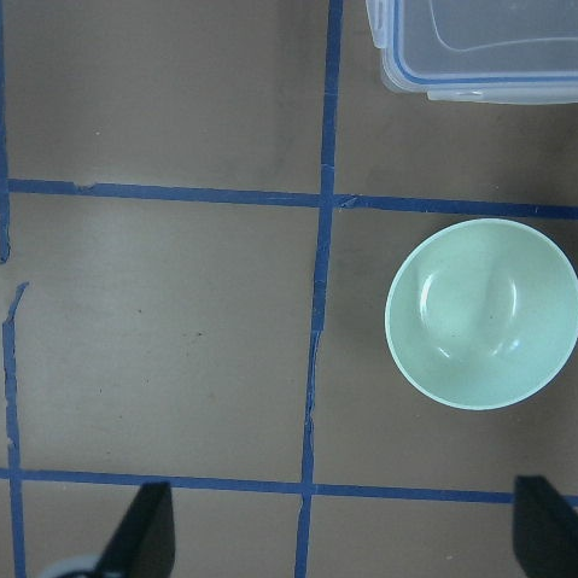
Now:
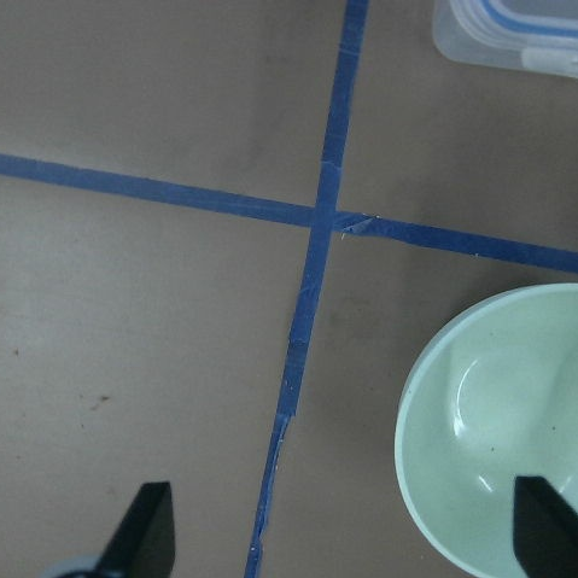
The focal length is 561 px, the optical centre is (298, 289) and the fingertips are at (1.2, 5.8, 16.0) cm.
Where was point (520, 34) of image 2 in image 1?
[424, 84]
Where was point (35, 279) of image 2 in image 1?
[147, 261]
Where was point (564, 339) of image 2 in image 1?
[486, 257]
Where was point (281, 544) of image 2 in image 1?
[325, 417]
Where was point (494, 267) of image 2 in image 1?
[438, 218]
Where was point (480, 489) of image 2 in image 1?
[447, 360]
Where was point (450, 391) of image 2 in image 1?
[420, 300]
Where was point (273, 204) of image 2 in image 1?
[293, 195]
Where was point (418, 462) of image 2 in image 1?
[404, 346]
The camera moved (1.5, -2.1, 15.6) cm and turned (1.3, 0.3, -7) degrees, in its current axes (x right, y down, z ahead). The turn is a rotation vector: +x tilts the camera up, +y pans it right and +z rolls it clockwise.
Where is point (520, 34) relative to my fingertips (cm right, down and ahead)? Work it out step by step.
In image 1: (424, 84)
Lens distortion: small
Without the rotation = (424, 84) rotated by (-1.3, -0.3, 7) degrees = (443, 115)
Parallax in y = 115 − 34 = 81 px
Pixels from centre = 115 − 289 = -174 px
Depth = (focal length × move down − pixels from centre × move ahead) / parallax = (561 × (-2.1) − (-174) × 15.6) / 81 = (-1178.1 − (-2714.4)) / 81 = 1536.3 / 81 = 19.0 cm
Right of the camera = (x − centre x) × depth / focal length = (520 − 298) × 19.0 / 561 = 7.5 cm
Down from the camera = (y − centre y) × depth / focal length = (34 − 289) × 19.0 / 561 = -8.6 cm
Offset = (right, down, depth) − fingertips = (7.5, -8.6, 19.0) − (1.2, 5.8, 16.0) = (6.3, -14.4, 3.0) cm
If I closed now, would that point be between the fingertips? no
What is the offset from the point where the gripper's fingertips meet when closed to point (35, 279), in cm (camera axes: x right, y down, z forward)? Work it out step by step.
In image 1: (147, 261)
Lens distortion: small
Without the rotation = (147, 261) rotated by (-1.3, -0.3, 7) degrees = (148, 255)
Parallax in x = 148 − 35 = 113 px
Pixels from centre = 148 − 298 = -150 px
Depth = (focal length × move right − pixels from centre × move ahead) / parallax = (561 × 1.5 − (-150) × 15.6) / 113 = (841.5 − (-2340)) / 113 = 3181.5 / 113 = 28.2 cm
Right of the camera = (x − centre x) × depth / focal length = (35 − 298) × 28.2 / 561 = -13.2 cm
Down from the camera = (y − centre y) × depth / focal length = (279 − 289) × 28.2 / 561 = -0.5 cm
Offset = (right, down, depth) − fingertips = (-13.2, -0.5, 28.2) − (1.2, 5.8, 16.0) = (-14.4, -6.3, 12.2) cm
If I closed now, would that point be between the fingertips? no
